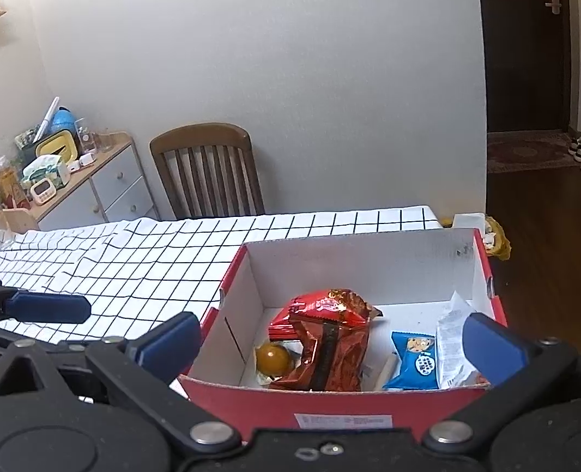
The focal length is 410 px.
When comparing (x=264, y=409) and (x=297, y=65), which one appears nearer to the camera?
(x=264, y=409)

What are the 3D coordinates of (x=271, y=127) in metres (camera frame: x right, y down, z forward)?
(-0.067, -0.354, 1.297)

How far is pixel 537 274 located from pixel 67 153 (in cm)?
180.6

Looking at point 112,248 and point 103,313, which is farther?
point 112,248

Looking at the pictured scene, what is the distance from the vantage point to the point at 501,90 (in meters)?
2.362

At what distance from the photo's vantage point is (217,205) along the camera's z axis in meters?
1.441

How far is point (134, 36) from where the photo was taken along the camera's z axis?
1.190m

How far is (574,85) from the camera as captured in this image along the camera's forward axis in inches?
84.82

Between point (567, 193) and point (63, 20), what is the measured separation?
2.502 meters

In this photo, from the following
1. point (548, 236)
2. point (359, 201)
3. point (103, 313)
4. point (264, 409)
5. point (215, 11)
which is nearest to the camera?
point (264, 409)

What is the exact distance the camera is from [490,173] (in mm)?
2159

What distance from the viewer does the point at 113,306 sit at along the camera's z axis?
591 millimetres

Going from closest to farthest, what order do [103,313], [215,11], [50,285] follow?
[103,313] → [50,285] → [215,11]

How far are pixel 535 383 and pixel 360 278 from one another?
1.303ft

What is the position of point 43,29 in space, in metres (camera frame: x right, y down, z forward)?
(-0.980, -0.772, 1.208)

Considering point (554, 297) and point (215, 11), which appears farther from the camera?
point (554, 297)

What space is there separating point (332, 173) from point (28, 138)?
1095mm

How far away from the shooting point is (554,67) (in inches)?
86.12

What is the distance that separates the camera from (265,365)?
1.340 ft

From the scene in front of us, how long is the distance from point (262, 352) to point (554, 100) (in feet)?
9.426

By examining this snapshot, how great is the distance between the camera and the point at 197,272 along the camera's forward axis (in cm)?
62.5

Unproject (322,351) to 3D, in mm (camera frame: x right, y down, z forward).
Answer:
(26, 99, 337)

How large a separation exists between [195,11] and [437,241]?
3.628ft
